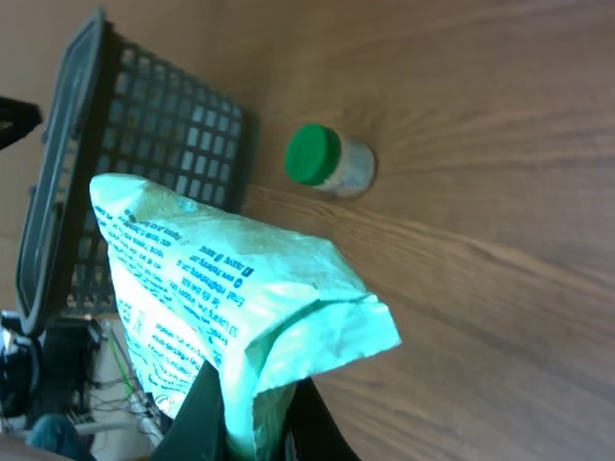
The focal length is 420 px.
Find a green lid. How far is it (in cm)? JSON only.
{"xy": [313, 153], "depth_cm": 43.6}
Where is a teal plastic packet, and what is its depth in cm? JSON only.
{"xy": [241, 293], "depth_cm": 7.8}
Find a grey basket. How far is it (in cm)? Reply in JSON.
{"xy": [141, 122], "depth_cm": 54.8}
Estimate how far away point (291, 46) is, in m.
0.66
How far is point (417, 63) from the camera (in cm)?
45.8
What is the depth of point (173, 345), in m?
0.10
